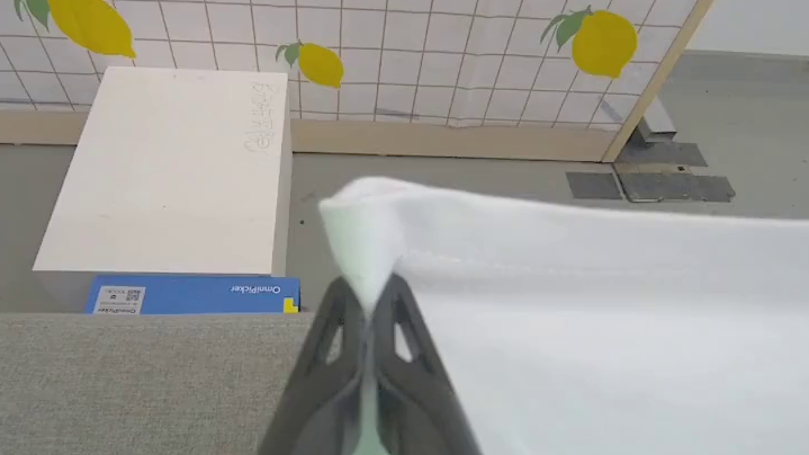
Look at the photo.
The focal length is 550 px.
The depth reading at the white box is 0.570 m.
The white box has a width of 0.237 m.
